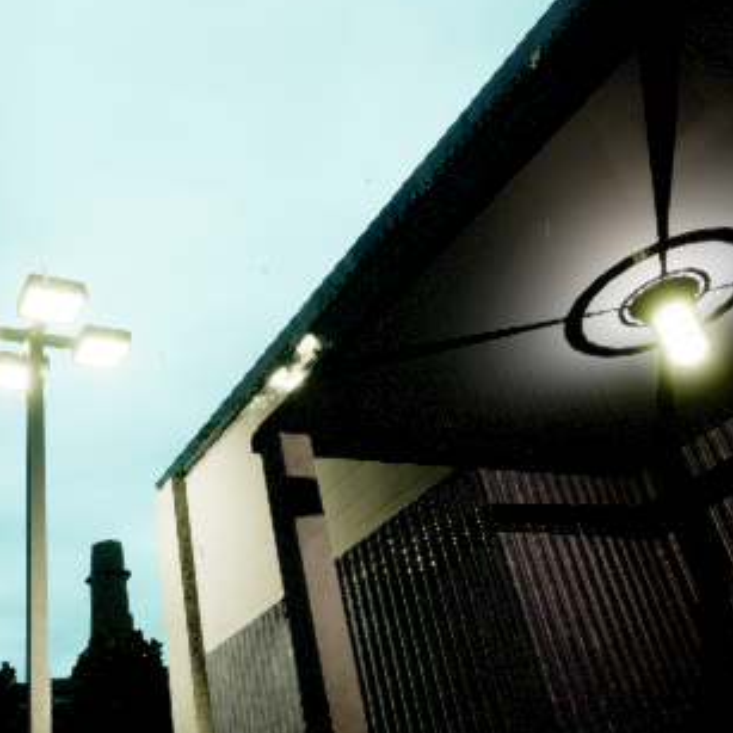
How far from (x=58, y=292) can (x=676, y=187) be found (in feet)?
27.9

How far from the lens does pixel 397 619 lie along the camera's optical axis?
6.71 meters

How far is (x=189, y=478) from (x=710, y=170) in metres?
8.81

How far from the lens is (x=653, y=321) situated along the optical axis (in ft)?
14.5

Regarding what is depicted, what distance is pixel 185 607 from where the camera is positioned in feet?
32.8

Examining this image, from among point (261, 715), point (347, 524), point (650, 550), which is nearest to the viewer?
point (650, 550)

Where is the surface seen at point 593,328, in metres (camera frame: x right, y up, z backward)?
(1.39, 0.23, -4.57)

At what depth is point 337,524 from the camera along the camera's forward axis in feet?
25.3

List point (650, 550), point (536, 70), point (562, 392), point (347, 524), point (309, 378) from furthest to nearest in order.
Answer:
point (347, 524) > point (650, 550) > point (536, 70) > point (562, 392) > point (309, 378)

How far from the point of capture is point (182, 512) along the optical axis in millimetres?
10755

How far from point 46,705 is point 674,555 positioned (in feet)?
22.3

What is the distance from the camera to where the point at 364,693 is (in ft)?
22.9

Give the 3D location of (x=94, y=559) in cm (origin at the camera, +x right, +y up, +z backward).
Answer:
(-2171, -1574, -6338)

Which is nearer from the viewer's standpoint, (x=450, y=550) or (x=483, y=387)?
(x=483, y=387)

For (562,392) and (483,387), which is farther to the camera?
(562,392)

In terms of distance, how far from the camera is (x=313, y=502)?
4697 mm

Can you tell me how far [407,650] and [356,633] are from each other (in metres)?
0.78

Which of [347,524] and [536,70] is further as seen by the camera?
[347,524]

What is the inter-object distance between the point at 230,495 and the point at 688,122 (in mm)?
7742

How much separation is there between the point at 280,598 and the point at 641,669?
4056 millimetres

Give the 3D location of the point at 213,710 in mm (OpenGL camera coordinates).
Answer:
(-1838, -4208, -9390)

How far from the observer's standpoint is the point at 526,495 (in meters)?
6.25

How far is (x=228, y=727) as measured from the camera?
356 inches
